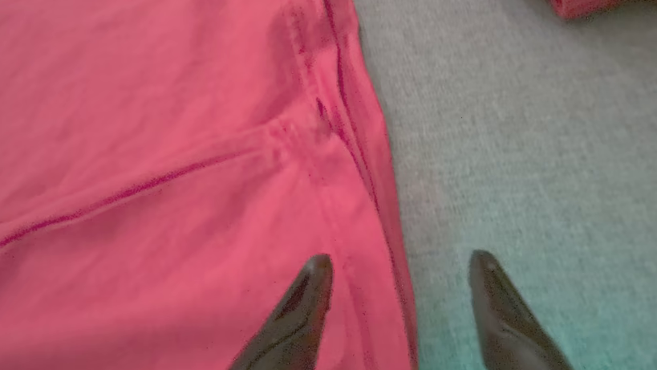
Q: So which is further, the spot at pixel (200, 120) or the spot at pixel (274, 264)?
A: It's the spot at pixel (200, 120).
Q: So which is further, the spot at pixel (603, 355) or the spot at pixel (639, 128)?
A: It's the spot at pixel (639, 128).
Q: So which is further, the spot at pixel (298, 266) or the spot at pixel (367, 119)?
A: It's the spot at pixel (367, 119).
Q: What's the z-distance of the spot at pixel (19, 208) from the camera?
A: 5.9 inches or so.
